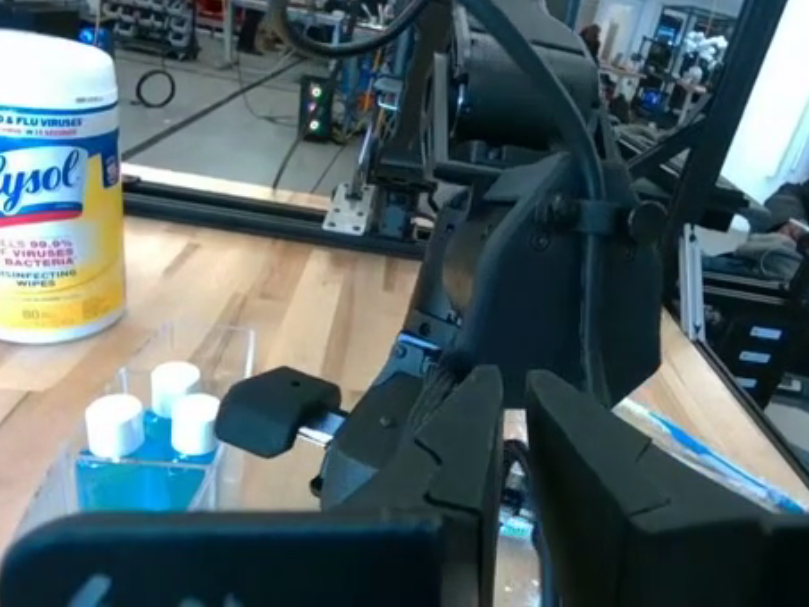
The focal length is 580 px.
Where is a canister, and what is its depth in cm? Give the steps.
Position in the image: (24, 177)
Edges: (17, 31), (29, 343)
Size in pixels = √((29 - 17)² + (343 - 31)²) = 312 px
Real size ≈ 22.0 cm
Depth = focal length · real size / size in pixels = 580 · 22.0 / 312 = 40.9 cm
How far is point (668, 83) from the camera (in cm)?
461.7
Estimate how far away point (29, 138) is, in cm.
37.4
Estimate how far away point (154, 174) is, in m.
0.778
